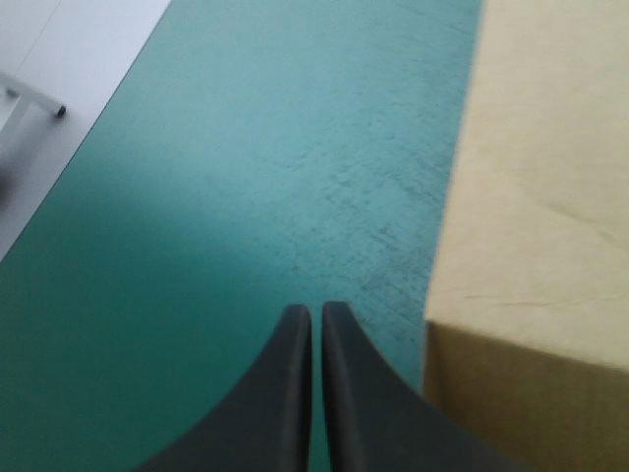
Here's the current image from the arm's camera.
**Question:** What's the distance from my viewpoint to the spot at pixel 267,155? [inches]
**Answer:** 19.0 inches

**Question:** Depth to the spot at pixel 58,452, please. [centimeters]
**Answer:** 47.1 centimeters

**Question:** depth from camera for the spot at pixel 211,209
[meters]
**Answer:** 0.489 meters

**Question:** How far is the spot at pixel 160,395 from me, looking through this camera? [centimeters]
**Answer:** 44.8 centimeters

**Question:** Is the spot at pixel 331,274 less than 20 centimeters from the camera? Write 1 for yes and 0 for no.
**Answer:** 0

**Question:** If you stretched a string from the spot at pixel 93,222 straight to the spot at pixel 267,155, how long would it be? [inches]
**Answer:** 8.7 inches

